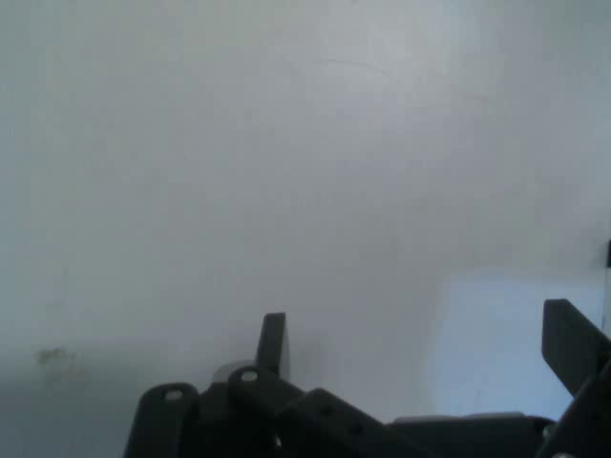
<question>From the camera, how far is point (19, 294)? [cm]</question>
<answer>27.1 cm</answer>
<question>Can you tell how far point (515, 78) is from the camera? [cm]</question>
<answer>32.5 cm</answer>
<question>Point (149, 298) — depth? [cm]</question>
<answer>28.5 cm</answer>
